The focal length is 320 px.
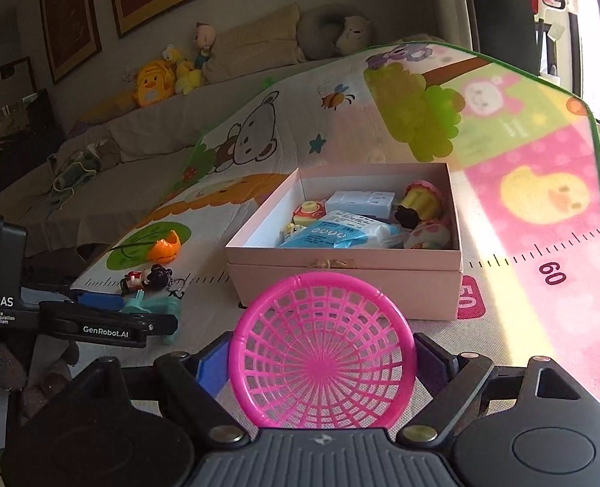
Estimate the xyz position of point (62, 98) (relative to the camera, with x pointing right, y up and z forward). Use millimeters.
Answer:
(-1886, 1150, 1892)

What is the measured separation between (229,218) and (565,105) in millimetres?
572

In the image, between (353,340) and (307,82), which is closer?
(353,340)

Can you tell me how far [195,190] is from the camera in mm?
706

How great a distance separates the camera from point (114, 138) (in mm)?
1639

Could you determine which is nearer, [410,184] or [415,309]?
[415,309]

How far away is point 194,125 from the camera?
4.764 feet

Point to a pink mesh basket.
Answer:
(323, 358)

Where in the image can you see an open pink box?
[388,289]

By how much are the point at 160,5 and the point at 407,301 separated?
1.966 metres

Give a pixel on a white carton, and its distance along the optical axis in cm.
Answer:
(361, 202), 37.4 cm

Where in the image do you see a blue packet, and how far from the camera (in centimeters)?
[341,235], 30.2 centimeters

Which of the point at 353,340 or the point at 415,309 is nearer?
the point at 353,340

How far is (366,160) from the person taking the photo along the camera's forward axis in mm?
578

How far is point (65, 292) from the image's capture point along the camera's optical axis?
26.1 cm

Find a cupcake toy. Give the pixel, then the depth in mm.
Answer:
(420,197), 346 mm

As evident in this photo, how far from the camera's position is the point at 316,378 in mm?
122

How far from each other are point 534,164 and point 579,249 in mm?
169

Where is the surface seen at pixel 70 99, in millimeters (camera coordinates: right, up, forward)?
(-1761, 1109, 1870)

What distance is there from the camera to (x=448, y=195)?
0.323 meters

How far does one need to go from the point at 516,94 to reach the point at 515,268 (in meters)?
0.343

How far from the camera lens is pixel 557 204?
304 mm
